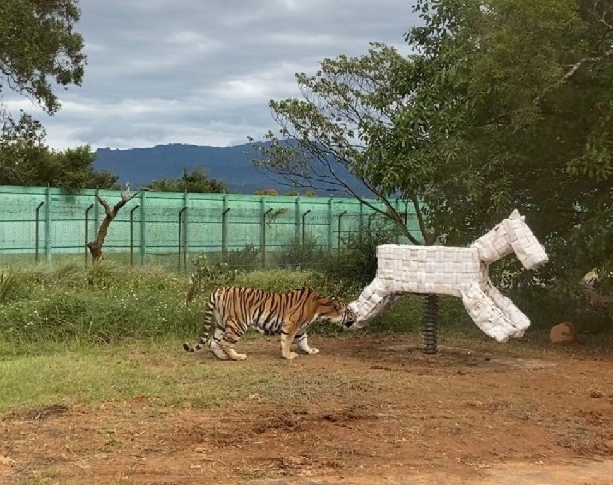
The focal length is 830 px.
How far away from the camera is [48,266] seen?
1429cm

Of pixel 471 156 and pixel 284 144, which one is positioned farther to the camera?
pixel 284 144

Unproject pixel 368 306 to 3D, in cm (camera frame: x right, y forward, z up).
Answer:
(79, 1053, -82)

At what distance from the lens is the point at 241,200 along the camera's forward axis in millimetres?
25703

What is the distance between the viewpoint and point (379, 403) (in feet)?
24.2

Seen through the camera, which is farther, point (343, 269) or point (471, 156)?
point (343, 269)

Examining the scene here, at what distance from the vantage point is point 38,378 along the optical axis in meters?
8.09

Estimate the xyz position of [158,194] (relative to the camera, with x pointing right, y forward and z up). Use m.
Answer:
(-4.29, 23.89, 1.40)

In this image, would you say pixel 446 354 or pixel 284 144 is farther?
pixel 284 144

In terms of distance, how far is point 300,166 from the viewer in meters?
20.6

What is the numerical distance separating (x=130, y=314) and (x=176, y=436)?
5.29 m

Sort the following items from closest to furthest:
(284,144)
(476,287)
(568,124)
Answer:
(476,287)
(568,124)
(284,144)

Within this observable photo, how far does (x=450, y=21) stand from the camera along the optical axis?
495 inches

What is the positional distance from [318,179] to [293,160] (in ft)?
2.62

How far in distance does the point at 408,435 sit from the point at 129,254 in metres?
17.7

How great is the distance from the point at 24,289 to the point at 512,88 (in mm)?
7545

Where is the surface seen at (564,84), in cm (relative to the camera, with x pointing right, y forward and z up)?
(341, 1089, 209)

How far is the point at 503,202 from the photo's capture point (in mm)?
11242

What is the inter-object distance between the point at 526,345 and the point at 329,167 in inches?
362

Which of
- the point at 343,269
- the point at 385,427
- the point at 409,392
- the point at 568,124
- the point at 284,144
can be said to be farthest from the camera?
the point at 284,144

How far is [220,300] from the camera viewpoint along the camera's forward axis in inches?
400

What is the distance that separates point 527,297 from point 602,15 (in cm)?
431

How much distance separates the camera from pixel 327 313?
1052 cm
